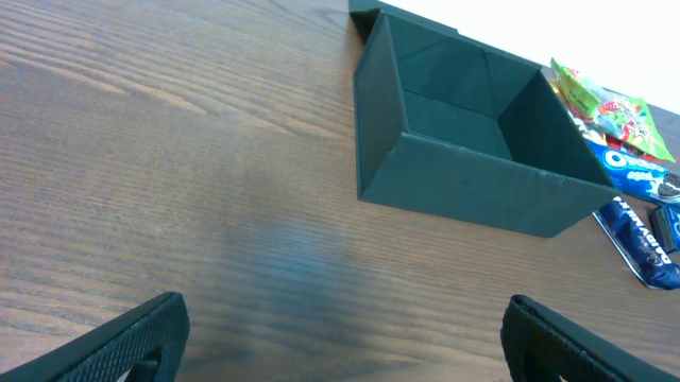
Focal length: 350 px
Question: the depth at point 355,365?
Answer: 20.7 cm.

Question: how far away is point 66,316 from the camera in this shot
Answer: 17.5 cm.

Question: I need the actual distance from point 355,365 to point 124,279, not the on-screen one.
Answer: 14.3 cm.

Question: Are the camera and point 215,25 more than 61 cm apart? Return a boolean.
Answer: False

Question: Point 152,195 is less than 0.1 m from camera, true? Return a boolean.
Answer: False

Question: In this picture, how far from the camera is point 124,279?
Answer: 19.3 cm.

